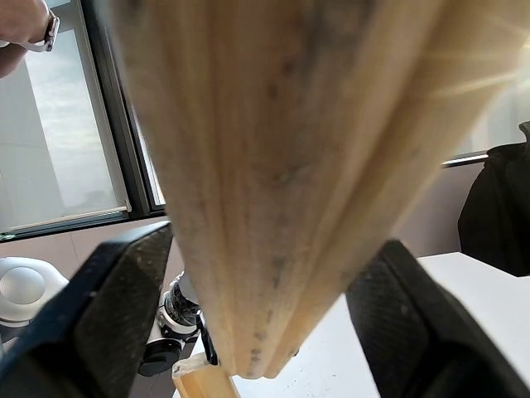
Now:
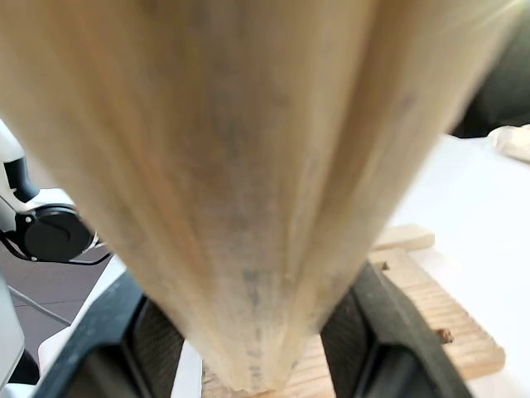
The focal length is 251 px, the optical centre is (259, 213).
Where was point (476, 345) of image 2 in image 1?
out of view
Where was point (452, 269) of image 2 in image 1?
out of view
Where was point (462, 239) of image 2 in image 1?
out of view
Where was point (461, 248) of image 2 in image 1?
out of view
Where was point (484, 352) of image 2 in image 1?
out of view
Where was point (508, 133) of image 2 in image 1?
out of view
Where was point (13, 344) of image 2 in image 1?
out of view
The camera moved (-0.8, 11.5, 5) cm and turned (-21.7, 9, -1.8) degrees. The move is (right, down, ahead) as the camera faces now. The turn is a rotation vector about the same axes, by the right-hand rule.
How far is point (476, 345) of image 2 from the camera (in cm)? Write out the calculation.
In image 1: out of view, so can't triangulate
Depth by eye ≈ 19.4 cm
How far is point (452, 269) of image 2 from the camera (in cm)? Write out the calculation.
In image 1: out of view, so can't triangulate
Depth by eye ≈ 28.9 cm
